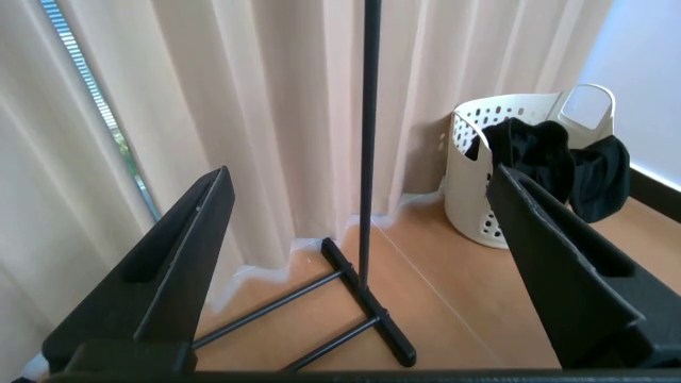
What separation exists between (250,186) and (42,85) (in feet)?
1.242

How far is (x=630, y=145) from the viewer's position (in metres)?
1.137

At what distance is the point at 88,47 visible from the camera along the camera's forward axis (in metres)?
0.469

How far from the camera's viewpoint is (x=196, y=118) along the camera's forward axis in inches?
26.03

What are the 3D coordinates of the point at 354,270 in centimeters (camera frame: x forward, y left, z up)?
(94.1, -4.5, -21.8)

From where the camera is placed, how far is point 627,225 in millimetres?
1076

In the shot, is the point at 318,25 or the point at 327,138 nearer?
the point at 318,25

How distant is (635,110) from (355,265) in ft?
3.308

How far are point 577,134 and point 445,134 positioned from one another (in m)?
0.367

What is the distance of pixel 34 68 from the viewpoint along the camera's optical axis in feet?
1.559

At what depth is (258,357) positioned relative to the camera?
79.8cm

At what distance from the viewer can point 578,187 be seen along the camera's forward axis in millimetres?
804

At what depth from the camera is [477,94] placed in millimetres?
1035

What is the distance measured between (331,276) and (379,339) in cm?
20.6

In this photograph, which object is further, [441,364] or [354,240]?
[354,240]

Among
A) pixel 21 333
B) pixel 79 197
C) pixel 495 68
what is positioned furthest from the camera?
pixel 495 68

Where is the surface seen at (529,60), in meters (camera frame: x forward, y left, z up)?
(1.033, -0.569, 0.386)

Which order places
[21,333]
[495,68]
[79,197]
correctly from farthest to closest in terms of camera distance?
[495,68] → [21,333] → [79,197]

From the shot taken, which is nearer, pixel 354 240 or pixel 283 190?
pixel 283 190

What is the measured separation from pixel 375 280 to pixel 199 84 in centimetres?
64.9

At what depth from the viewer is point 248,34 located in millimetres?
629

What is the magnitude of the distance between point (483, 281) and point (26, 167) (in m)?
1.018

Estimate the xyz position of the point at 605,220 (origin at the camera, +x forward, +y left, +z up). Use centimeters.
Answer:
(109.5, -84.8, -9.9)
